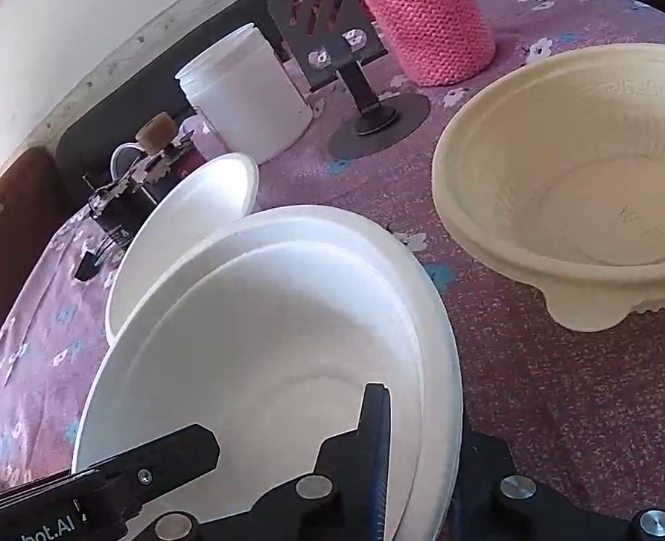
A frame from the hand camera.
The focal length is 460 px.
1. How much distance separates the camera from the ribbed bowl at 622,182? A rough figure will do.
approx. 17cm
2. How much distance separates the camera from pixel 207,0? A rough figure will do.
approx. 141cm
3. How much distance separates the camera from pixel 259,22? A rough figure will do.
approx. 128cm
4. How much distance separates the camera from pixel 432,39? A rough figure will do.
approx. 29cm
